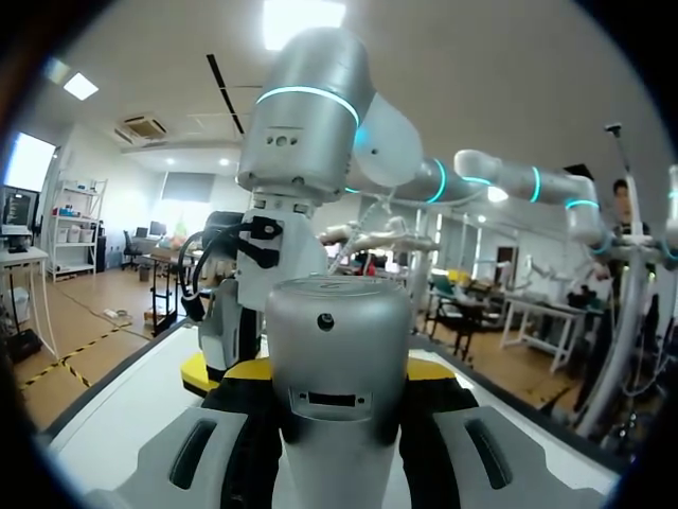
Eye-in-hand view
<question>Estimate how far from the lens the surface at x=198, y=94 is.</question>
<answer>Roughly 5.5 ft</answer>
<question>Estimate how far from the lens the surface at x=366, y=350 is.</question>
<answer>Roughly 0.2 ft</answer>
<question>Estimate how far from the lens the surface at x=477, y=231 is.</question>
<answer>Roughly 16.1 ft</answer>
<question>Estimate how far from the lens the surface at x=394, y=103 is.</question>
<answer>Roughly 6.3 ft</answer>
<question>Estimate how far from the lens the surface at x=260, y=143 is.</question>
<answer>Roughly 0.5 ft</answer>
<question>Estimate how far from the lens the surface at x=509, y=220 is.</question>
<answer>Roughly 14.6 ft</answer>
